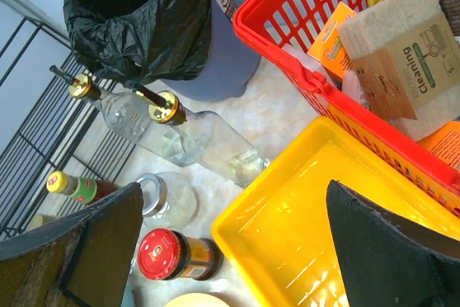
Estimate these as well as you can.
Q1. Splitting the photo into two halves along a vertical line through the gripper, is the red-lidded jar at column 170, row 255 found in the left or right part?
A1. left

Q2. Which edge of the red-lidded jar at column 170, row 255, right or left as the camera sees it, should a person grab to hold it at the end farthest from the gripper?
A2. left

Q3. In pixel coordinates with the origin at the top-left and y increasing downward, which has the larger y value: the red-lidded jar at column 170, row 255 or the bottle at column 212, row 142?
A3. the red-lidded jar

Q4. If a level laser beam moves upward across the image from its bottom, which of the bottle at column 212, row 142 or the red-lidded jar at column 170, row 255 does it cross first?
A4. the red-lidded jar

